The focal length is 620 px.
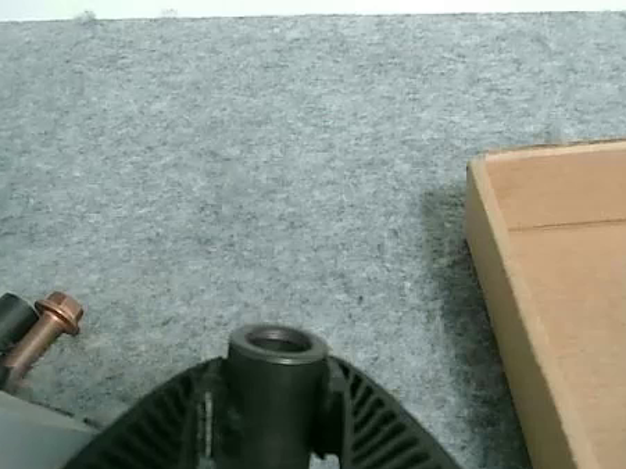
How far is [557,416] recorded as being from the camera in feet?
0.523

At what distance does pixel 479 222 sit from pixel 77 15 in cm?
36.0

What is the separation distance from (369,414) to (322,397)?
0.014 m

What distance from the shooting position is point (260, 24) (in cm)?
42.7

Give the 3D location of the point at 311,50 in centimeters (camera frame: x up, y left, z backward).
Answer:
(11.4, 0.1, -39.5)

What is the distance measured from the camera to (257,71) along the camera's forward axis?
381 mm

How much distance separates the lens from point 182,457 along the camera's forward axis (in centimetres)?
9.5

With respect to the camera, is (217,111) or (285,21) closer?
(217,111)

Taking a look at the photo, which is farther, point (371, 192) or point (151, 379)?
point (371, 192)

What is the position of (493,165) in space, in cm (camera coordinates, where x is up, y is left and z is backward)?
(2.6, -6.8, -23.8)

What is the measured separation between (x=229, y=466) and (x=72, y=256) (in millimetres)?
178

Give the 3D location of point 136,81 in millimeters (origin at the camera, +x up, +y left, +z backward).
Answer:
(93, 107, -384)

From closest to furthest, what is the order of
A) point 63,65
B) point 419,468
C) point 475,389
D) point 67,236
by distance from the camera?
1. point 419,468
2. point 475,389
3. point 67,236
4. point 63,65

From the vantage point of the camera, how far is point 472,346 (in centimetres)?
22.2

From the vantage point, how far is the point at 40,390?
8.72 inches

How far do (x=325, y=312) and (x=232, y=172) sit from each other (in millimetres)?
102

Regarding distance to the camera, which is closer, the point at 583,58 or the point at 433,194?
the point at 433,194

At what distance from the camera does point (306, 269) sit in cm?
25.6

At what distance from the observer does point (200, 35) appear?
422mm

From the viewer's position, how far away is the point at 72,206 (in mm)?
299

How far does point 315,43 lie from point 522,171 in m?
0.202

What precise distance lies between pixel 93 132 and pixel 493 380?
250 millimetres

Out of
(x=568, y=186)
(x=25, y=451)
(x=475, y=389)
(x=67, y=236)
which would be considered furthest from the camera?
(x=67, y=236)
